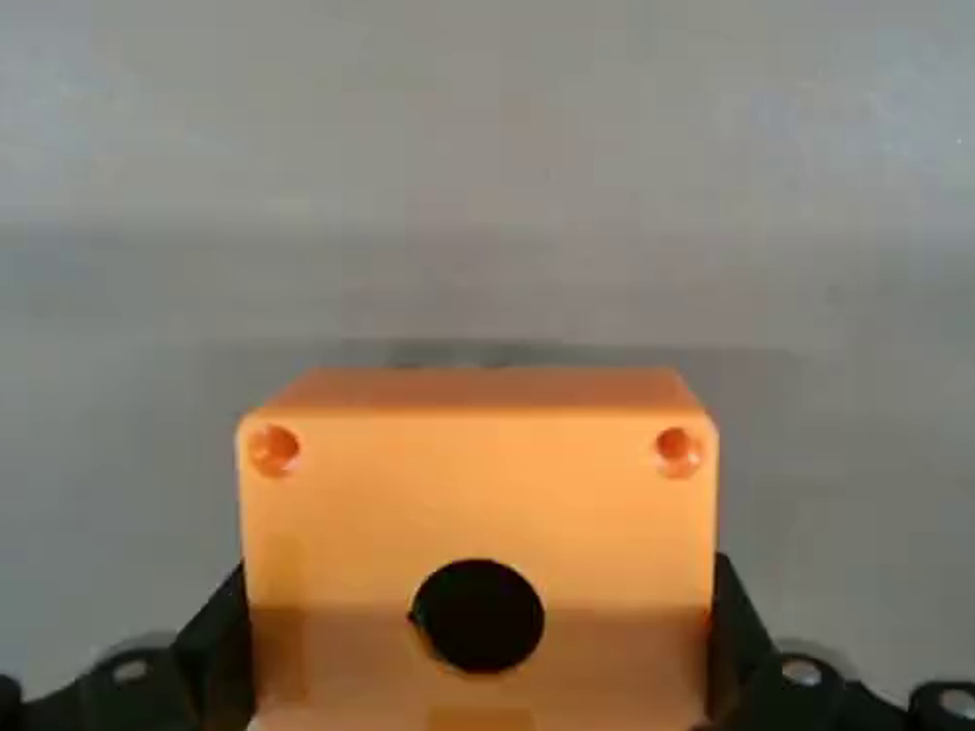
fingertip distance (the orange button box located at 476,547) = 38 mm.
